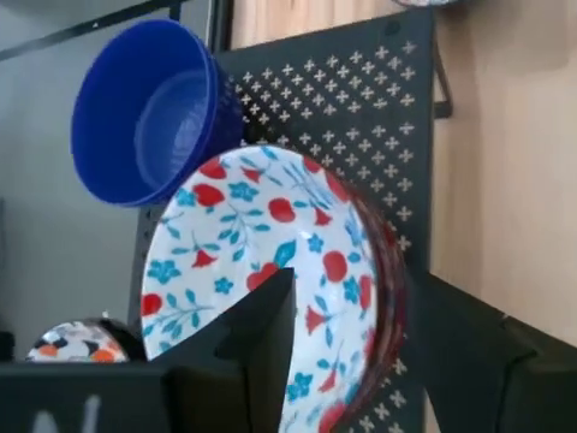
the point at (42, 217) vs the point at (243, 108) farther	The point at (42, 217)
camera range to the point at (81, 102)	26.6 cm
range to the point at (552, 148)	29.3 cm
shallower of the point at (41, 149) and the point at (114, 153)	The point at (114, 153)
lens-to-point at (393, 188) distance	21.4 cm
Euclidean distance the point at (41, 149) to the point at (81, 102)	232.8 cm
